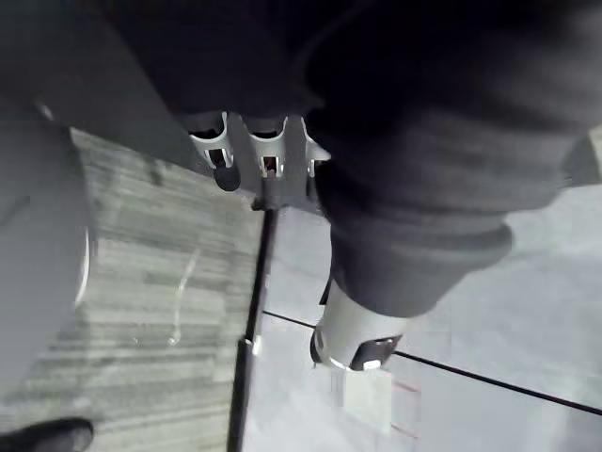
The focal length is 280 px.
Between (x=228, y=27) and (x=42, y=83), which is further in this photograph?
(x=42, y=83)

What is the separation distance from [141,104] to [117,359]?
0.691m

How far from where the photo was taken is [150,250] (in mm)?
673

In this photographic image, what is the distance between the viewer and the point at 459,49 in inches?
1.40

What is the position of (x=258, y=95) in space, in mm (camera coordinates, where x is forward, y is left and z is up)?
(61, 11, 30)

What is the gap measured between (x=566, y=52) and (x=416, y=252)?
38 millimetres

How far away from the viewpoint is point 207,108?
67 mm

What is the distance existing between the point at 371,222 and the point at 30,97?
309mm

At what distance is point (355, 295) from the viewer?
79 mm

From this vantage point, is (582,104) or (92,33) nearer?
(582,104)

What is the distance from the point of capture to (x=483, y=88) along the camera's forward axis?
3.5 centimetres

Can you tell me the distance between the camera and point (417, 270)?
64 mm

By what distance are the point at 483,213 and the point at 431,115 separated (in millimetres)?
24

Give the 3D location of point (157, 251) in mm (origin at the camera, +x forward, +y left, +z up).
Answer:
(683, 370, -39)

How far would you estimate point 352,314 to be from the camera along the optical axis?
8.6 cm

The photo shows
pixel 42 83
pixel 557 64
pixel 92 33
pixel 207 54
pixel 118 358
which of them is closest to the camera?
pixel 557 64

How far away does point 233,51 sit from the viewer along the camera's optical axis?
53mm

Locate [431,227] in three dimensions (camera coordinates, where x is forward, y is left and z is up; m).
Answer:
(0.055, -0.024, 0.002)

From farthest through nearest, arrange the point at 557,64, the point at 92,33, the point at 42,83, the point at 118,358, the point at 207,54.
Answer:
the point at 118,358 → the point at 42,83 → the point at 92,33 → the point at 207,54 → the point at 557,64

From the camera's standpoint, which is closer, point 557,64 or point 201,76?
point 557,64

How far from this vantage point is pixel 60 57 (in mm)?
199

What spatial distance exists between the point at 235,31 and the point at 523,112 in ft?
0.156
